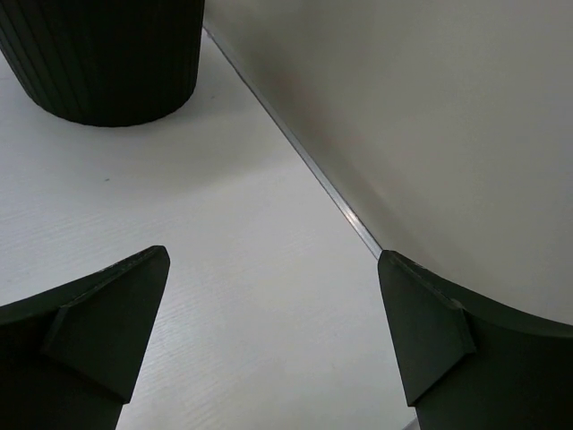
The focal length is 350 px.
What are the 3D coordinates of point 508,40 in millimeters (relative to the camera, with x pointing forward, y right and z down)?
(234, 150, -121)

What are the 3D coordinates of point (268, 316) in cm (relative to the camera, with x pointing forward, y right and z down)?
(28.2, -1.5, 7.7)

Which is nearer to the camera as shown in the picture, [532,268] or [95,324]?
[95,324]

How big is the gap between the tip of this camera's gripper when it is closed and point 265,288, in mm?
151

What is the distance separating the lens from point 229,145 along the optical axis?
37.4 cm

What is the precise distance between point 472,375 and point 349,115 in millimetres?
336

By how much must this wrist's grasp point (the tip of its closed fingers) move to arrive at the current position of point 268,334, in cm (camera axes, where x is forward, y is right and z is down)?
(12.5, -0.8, 7.3)

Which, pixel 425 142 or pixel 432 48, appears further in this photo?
pixel 425 142

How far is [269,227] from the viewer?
32.9cm

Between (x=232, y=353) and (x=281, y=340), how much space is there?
39 millimetres

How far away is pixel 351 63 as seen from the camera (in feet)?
1.16

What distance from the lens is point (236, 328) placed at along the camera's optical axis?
27.1 cm

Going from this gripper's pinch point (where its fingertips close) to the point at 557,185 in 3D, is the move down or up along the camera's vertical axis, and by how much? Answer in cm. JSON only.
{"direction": "up", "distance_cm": 4.0}

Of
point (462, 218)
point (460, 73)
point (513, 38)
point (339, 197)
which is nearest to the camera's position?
point (513, 38)

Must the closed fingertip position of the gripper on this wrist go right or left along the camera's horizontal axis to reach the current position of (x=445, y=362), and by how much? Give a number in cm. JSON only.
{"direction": "right", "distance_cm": 4.7}

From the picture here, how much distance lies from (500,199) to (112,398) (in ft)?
0.94

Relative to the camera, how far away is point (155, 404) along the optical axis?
23.2 cm

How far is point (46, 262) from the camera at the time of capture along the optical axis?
10.46 inches

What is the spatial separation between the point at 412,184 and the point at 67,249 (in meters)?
0.31

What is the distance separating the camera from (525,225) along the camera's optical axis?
26.3 cm

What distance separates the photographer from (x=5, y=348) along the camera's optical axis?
0.213 feet

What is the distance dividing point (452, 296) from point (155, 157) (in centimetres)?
31.6

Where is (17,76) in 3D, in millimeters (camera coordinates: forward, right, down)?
(325, -252, -135)

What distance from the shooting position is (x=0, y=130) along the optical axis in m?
0.32

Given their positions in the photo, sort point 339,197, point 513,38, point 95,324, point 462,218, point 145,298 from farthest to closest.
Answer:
1. point 339,197
2. point 462,218
3. point 513,38
4. point 145,298
5. point 95,324

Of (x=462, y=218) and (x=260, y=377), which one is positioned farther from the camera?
(x=462, y=218)

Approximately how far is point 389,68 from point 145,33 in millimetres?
218
